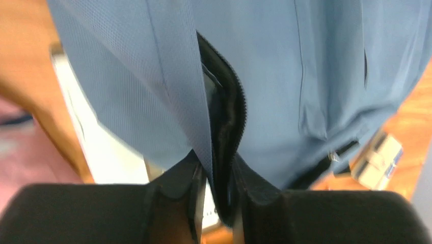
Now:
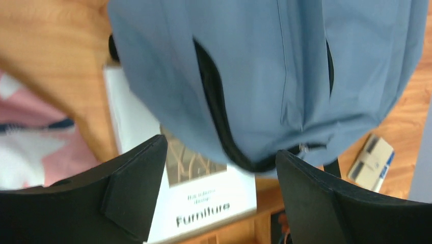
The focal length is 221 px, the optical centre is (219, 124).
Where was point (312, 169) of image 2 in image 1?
on the gripper
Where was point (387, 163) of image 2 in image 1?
[394, 162]
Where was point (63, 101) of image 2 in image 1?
[18, 91]
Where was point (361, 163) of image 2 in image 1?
[367, 162]
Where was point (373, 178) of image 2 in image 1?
[377, 178]
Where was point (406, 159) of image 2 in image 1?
[414, 157]
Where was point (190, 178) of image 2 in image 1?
hidden
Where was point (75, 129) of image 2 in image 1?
[32, 125]
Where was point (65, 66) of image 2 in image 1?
[18, 49]
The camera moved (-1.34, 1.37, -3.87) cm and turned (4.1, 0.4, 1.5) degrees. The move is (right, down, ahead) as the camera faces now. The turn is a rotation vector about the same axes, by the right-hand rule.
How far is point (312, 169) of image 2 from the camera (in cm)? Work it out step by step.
Same point in image 1: it moves with the camera, so can't triangulate
Depth by eye ≈ 10.3 cm
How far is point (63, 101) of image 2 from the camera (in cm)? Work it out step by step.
Same point in image 1: (18, 91)
Lens distortion: small
Corrected for the turn = (18, 91) rotated by (-4.1, -0.4, -1.5) degrees = (16, 112)
Disparity in x = 16 - 63 = -47 px
Pixels from centre = 16 - 219 = -203 px
Depth = (focal length · move right - pixels from centre · move ahead) / disparity = (221 · (-1.34) - (-203) · (-3.87)) / (-47) = (-296.14 - 785.61) / (-47) = -1081.75 / (-47) = 23.0 cm
